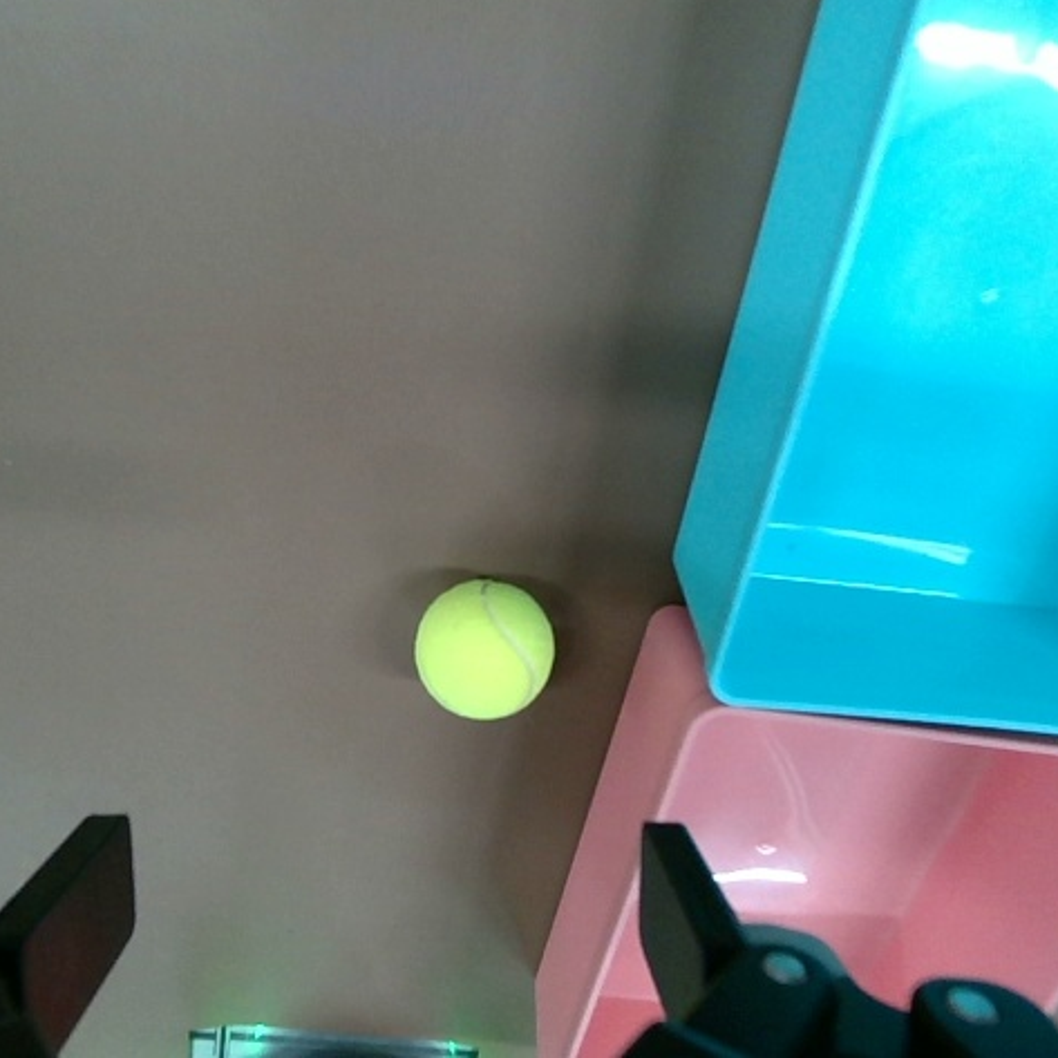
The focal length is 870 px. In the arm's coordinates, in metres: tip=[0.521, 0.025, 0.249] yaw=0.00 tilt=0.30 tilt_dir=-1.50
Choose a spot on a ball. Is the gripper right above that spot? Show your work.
Ball: pixel (482, 638)
Going straight down, the gripper lands at: (407, 430)
Offset right in the picture: about 0.031 m
Offset up in the picture: about -0.084 m
Picture right, in the arm's axes = (cos(yaw), sin(yaw)) = (cos(0.00), sin(0.00)) = (1.000, 0.000)
Picture up, in the arm's axes = (-sin(yaw), cos(yaw)) = (0.000, 1.000)
Move = offset right * picture right + offset up * picture up = 0.031 * (1.000, 0.000) + (-0.084) * (0.000, 1.000) = (0.031, -0.084) m
Target = tip + move = (0.521, 0.025) + (0.031, -0.084) = (0.552, -0.059) m
Length of the move = sqrt(0.031^2 + (-0.084)^2) = 0.090 m
Lined up (within 0.02 m)? 0.090 >= 0.02, so no
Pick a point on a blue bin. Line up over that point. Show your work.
Blue bin: pixel (920, 537)
Going straight down, the gripper lands at: (407, 430)
Offset right in the picture: about 0.255 m
Offset up in the picture: about -0.062 m
Picture right, in the arm's axes = (cos(yaw), sin(yaw)) = (cos(0.00), sin(0.00)) = (1.000, 0.000)
Picture up, in the arm's axes = (-sin(yaw), cos(yaw)) = (0.000, 1.000)
Move = offset right * picture right + offset up * picture up = 0.255 * (1.000, 0.000) + (-0.062) * (0.000, 1.000) = (0.255, -0.062) m
Target = tip + move = (0.521, 0.025) + (0.255, -0.062) = (0.776, -0.037) m
Length of the move = sqrt(0.255^2 + (-0.062)^2) = 0.262 m
Lined up before moving (within 0.02 m)? 0.262 >= 0.02, so no
